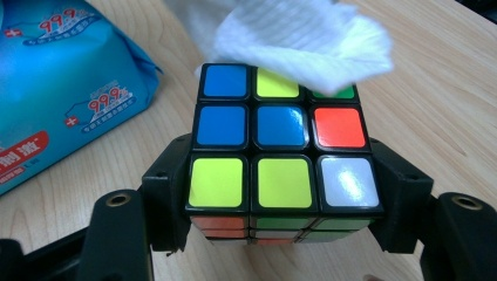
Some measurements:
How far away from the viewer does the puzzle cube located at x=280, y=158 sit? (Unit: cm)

Close to 6.8 centimetres.

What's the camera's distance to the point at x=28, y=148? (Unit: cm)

About 13.9 centimetres.

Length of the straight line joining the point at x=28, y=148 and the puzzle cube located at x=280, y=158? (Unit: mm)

Best guess: 147 millimetres.

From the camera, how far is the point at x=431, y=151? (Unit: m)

Maybe 0.187 metres.

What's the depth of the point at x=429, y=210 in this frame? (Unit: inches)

Looks like 2.5 inches.

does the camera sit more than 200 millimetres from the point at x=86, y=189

no

